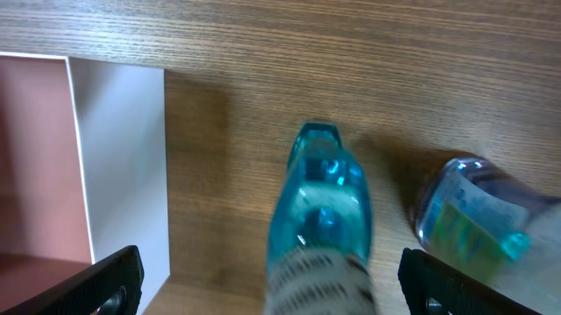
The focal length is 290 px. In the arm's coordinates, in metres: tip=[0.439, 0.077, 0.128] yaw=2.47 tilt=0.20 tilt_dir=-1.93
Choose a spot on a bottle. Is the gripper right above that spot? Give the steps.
Bottle: pixel (323, 210)
Spot straight below the gripper: (277, 260)
Offset right in the picture ≈ 0.014 m
Offset up in the picture ≈ 0.019 m
Picture right, in the arm's axes = (cos(yaw), sin(yaw)) = (cos(2.47), sin(2.47)) = (-0.783, 0.622)
Picture up, in the arm's axes = (-sin(yaw), cos(yaw)) = (-0.622, -0.783)
Move = offset right × picture right + offset up × picture up = 0.014 × (-0.783, 0.622) + 0.019 × (-0.622, -0.783) = (-0.023, -0.006) m
Goal = tip + move = (0.439, 0.077) + (-0.023, -0.006) = (0.416, 0.071) m
Length of the move = √((-0.023)² + (-0.006)²) = 0.024 m
Lined up (within 0.02 m)? 0.024 ≥ 0.02, so no
